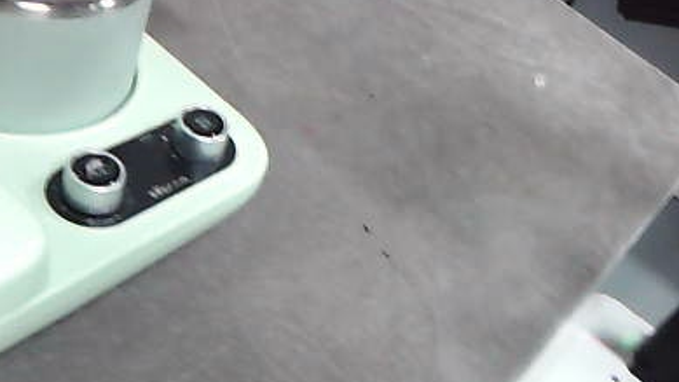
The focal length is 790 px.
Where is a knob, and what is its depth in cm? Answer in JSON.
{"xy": [93, 178], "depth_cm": 45.0}
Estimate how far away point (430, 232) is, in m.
0.616
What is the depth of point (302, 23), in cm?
73.5
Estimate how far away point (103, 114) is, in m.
0.486
